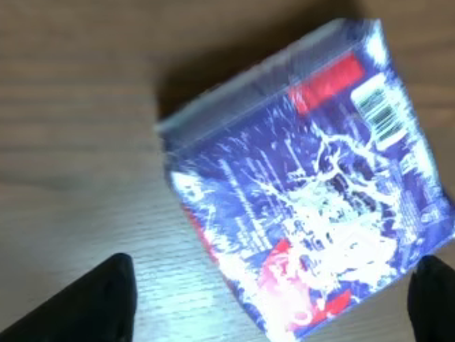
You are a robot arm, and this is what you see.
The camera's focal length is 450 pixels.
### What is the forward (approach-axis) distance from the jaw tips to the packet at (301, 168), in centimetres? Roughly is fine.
10

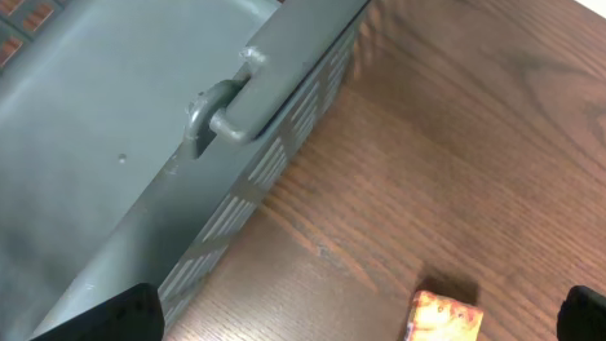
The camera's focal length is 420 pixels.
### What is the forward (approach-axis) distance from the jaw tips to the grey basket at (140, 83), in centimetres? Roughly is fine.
30

